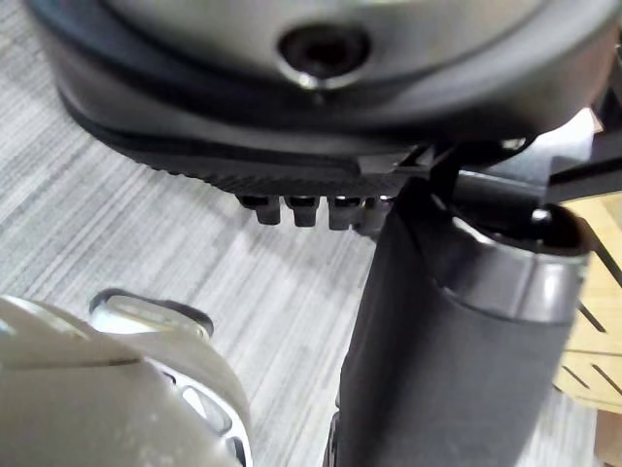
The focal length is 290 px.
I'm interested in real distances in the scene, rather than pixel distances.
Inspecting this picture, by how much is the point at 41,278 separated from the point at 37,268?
0.058ft

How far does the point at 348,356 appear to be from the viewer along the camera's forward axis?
80 mm

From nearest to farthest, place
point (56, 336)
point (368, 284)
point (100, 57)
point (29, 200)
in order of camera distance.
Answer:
point (100, 57) → point (368, 284) → point (56, 336) → point (29, 200)

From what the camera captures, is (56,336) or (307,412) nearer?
(56,336)

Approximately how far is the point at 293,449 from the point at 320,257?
0.43 m

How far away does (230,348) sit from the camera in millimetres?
588

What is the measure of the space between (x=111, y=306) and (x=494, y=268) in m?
0.58

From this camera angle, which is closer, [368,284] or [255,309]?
[368,284]

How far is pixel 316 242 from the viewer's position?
70.4 centimetres

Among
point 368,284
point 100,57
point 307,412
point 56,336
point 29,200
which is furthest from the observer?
point 307,412

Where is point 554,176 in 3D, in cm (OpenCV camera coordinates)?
(30.8, -9.7, 38.7)

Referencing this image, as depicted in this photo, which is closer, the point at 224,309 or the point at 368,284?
the point at 368,284

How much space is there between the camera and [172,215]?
1.800 ft

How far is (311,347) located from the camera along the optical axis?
686mm

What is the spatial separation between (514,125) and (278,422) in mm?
721

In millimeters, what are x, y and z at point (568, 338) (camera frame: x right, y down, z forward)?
(43, 15, 51)

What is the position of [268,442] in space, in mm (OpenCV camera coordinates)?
(-117, 409, 620)

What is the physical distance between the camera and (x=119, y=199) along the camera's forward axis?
1.679ft

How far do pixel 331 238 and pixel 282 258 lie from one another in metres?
0.14

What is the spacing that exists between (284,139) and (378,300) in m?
0.04

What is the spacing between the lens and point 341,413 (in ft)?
0.25

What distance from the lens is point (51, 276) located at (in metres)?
0.46

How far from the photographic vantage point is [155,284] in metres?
0.53
